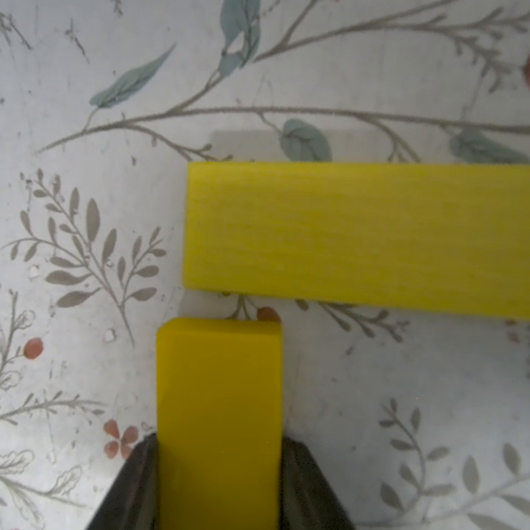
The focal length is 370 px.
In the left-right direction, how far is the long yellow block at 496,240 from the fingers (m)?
0.053 m to the right
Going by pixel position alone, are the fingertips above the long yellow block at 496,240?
no
